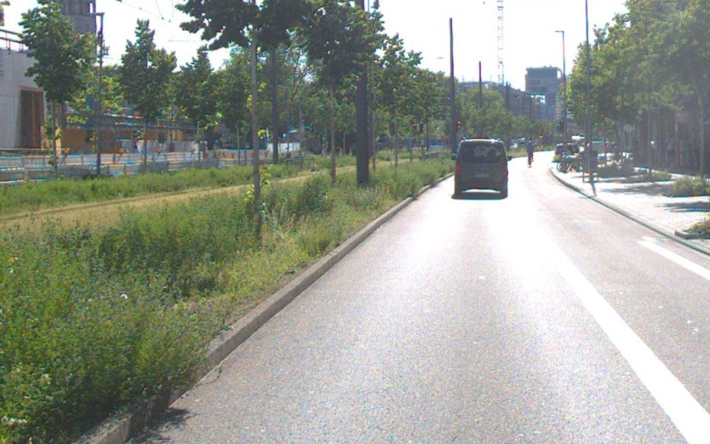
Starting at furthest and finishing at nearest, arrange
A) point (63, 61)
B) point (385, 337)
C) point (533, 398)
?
point (63, 61) → point (385, 337) → point (533, 398)

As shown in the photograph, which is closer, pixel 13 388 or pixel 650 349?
pixel 13 388

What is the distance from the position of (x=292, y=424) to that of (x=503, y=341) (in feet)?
10.7

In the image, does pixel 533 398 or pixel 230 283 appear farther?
pixel 230 283

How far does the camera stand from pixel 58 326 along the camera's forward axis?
7.19 meters

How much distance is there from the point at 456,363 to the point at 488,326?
5.94 feet

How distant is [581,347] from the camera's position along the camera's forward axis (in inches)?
363

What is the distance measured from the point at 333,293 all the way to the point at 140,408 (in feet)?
19.8

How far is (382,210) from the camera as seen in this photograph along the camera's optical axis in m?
26.7

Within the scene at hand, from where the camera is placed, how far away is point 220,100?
58299mm

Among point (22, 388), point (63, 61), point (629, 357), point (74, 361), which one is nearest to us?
point (22, 388)

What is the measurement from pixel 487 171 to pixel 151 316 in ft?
105

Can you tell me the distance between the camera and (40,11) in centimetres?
3758

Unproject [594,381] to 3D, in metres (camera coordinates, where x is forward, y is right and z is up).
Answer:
(7.93, 1.60, -1.02)

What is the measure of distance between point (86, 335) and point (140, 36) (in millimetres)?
42415

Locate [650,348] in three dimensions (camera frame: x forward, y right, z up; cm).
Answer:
(910, 228, -94)

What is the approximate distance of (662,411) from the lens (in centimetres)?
694

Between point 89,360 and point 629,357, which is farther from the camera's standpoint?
point 629,357

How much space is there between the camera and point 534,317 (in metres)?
10.9

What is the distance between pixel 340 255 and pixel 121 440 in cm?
1040

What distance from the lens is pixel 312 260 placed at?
593 inches

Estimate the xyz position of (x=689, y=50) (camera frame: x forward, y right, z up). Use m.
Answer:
(33.99, 9.79, 4.78)

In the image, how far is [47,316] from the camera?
7.08m
